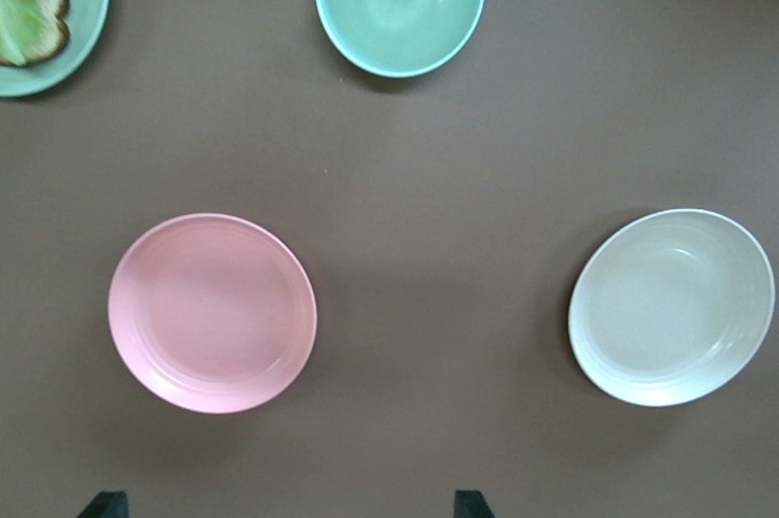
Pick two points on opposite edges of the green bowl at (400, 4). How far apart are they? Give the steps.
Physical span ≈ 13.2 cm
Opposite edges: (318, 12), (482, 12)
Span in pixels = 482 − 318 = 164 px
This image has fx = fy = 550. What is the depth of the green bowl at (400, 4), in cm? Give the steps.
Depth = focal length × physical span ÷ span in pixels = 550 × 13.2 ÷ 164 = 44.3 cm
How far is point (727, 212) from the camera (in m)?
0.525
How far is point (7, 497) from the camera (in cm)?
59.9
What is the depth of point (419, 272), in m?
0.540
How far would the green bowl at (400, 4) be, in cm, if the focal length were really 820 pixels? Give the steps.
Depth = focal length × physical span ÷ span in pixels = 820 × 13.2 ÷ 164 = 66.0 cm
